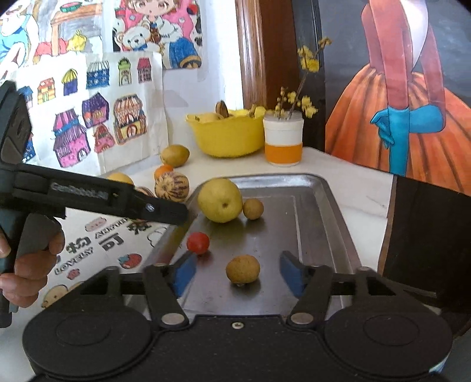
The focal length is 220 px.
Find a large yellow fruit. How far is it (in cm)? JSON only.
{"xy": [220, 198], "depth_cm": 24.3}
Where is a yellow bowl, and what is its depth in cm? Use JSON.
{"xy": [236, 135], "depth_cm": 44.2}
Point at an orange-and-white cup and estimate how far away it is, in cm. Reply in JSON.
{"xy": [283, 134], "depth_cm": 39.7}
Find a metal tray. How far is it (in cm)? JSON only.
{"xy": [301, 220], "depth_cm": 25.6}
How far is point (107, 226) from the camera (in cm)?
28.1
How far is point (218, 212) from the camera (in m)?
0.247
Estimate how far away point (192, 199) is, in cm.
31.0
